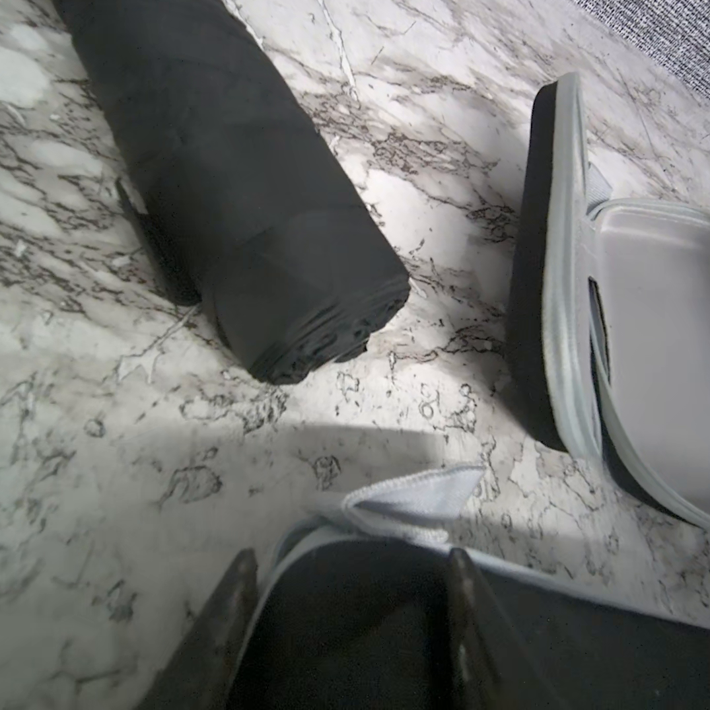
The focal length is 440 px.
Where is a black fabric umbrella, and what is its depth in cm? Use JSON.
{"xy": [263, 240], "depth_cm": 10.7}
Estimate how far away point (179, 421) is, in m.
0.11
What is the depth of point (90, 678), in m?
0.09
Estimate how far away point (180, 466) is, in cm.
10.8
